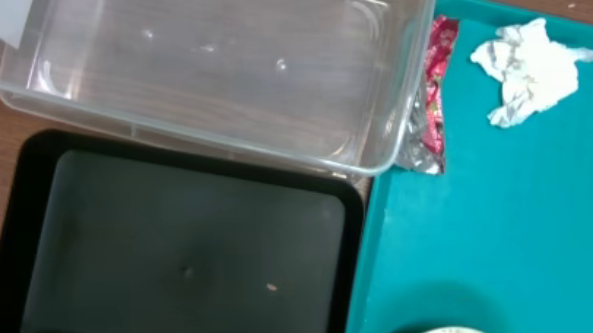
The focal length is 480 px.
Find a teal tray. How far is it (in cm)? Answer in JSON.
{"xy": [516, 243], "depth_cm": 41.8}
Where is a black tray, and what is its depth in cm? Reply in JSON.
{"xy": [176, 256], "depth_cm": 39.7}
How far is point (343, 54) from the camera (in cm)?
42.1
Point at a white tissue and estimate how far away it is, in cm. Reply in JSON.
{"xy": [526, 60], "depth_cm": 40.2}
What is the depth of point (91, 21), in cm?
40.8
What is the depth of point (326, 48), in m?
0.420
